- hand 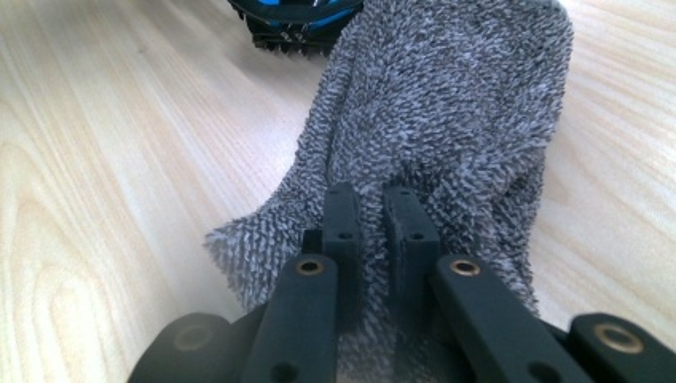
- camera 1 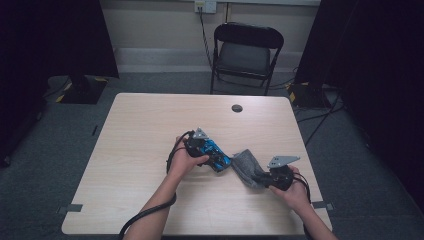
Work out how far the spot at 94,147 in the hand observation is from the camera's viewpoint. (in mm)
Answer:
164
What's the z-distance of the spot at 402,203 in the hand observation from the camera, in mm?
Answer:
79
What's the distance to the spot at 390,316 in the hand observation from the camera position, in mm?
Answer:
75
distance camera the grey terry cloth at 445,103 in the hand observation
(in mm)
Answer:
92
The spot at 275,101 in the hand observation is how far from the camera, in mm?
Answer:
167
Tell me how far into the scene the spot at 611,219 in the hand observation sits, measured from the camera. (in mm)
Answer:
122
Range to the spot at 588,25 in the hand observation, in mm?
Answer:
170
